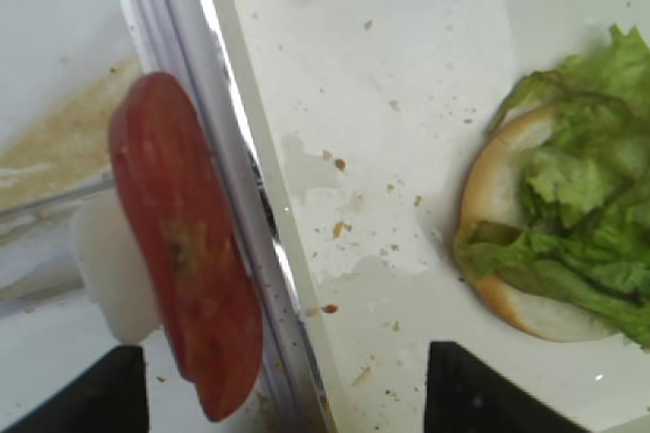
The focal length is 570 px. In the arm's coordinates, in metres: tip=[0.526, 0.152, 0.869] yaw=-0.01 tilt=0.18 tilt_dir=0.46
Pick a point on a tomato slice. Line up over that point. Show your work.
Tomato slice: pixel (183, 235)
Where the gripper would land: (258, 301)
Gap right in the picture ≈ -0.020 m
Gap up in the picture ≈ 0.026 m
Picture right, in the arm's axes = (cos(yaw), sin(yaw)) = (cos(-0.01), sin(-0.01)) = (1.000, -0.010)
Picture up, in the arm's axes = (-sin(yaw), cos(yaw)) = (0.010, 1.000)
Move = gap right · picture right + gap up · picture up = -0.020 · (1.000, -0.010) + 0.026 · (0.010, 1.000) = (-0.020, 0.026) m
Goal = tip + move = (0.526, 0.152) + (-0.020, 0.026) = (0.506, 0.178) m
Distance to move = √((-0.020)² + 0.026²) = 0.033 m
Lined up before moving (within 0.02 m)? 0.033 ≥ 0.02, so no
